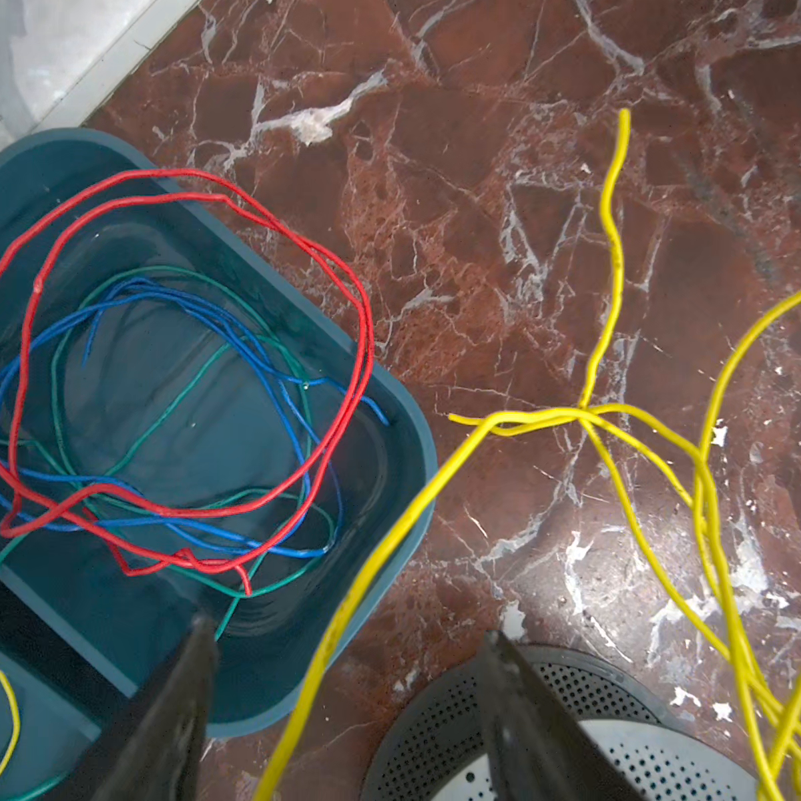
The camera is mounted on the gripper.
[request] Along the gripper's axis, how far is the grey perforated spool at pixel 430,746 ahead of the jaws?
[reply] Around 7.4 cm.
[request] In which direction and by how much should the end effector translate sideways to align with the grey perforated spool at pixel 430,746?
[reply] Right 4.7 cm.
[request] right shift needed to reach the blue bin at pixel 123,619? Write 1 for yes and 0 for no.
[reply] 0
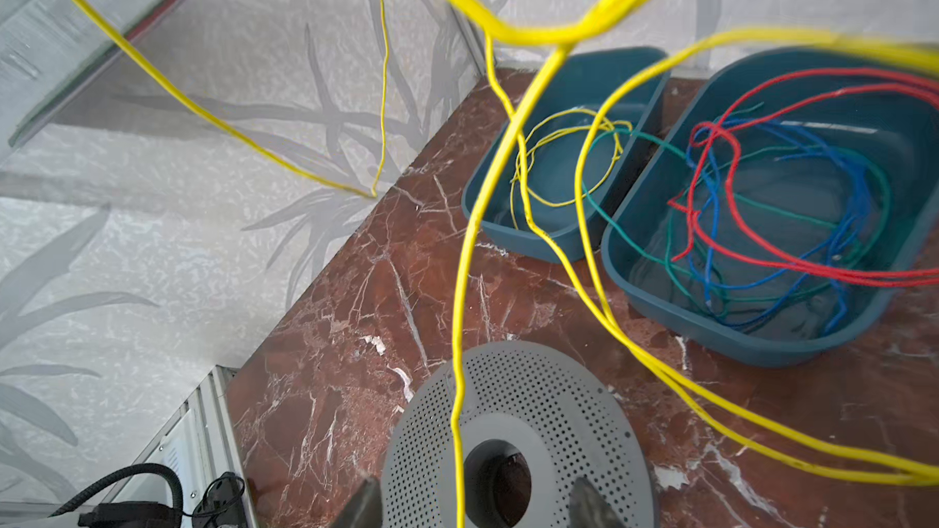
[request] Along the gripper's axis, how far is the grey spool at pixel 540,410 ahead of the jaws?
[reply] Around 12.7 cm.
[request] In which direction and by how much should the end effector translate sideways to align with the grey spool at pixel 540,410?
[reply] Right 5.3 cm.
